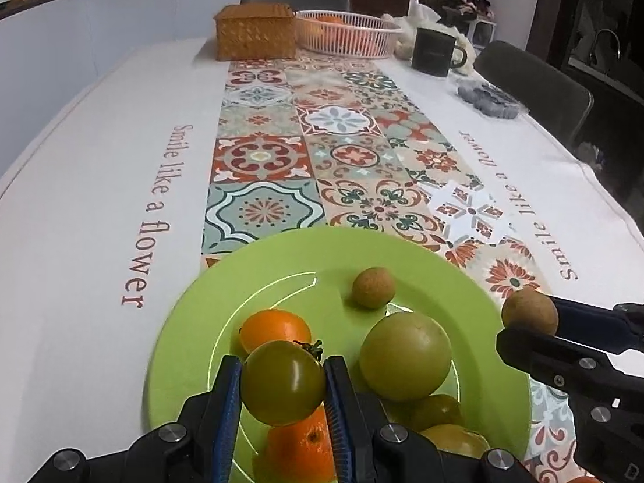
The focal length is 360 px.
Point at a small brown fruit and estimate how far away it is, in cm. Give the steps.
Location: (375, 288)
Endpoints: (351, 288), (395, 288)
Apparent size = 395 - 351 = 44 px
Real size ≈ 2.7 cm
Distance = focal length × real size / apparent size = 360 × 2.7 / 44 = 22.1 cm
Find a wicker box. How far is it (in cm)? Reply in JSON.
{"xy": [249, 31], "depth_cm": 56.1}
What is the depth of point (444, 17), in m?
1.468
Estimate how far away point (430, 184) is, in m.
0.332
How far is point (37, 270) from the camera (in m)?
0.247
